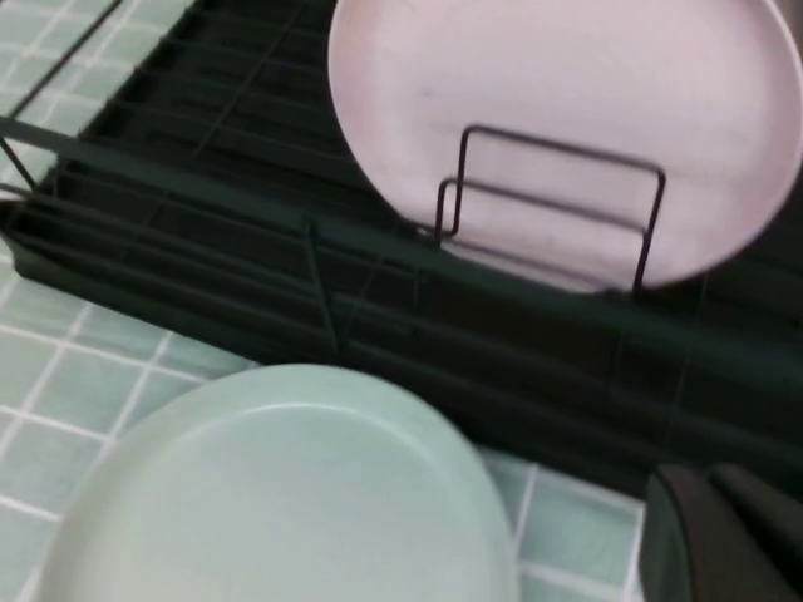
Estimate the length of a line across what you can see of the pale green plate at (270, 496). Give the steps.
Real size ≈ 18.6 cm
Edges: (83, 483), (493, 483)
Size in the image = 493 − 83 = 410 px
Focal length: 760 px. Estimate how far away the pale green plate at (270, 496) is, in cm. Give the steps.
Distance = focal length × real size / size in the image = 760 × 18.6 / 410 = 34.5 cm
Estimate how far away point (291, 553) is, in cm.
34.2
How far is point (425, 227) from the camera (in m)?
0.405
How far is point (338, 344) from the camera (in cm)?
37.6
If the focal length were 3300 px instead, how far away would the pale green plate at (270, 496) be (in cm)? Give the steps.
Distance = focal length × real size / size in the image = 3300 × 18.6 / 410 = 149.7 cm
